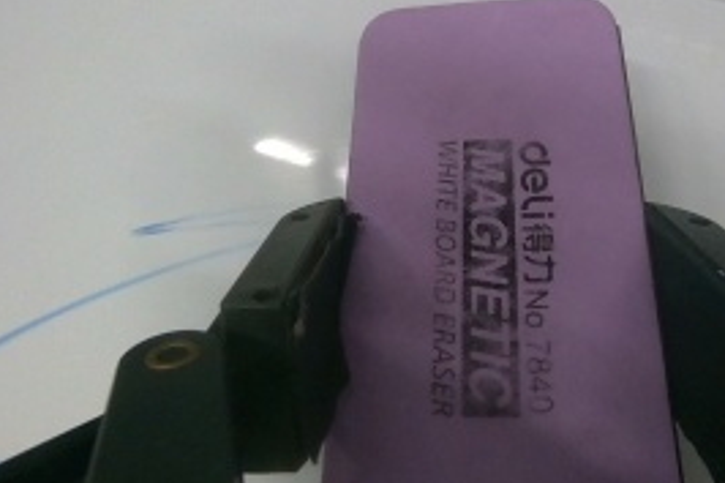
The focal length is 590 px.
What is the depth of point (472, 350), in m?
0.080
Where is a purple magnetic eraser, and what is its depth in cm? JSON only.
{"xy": [500, 446], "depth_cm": 7.5}
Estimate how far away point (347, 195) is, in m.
0.090
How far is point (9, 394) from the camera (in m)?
0.125
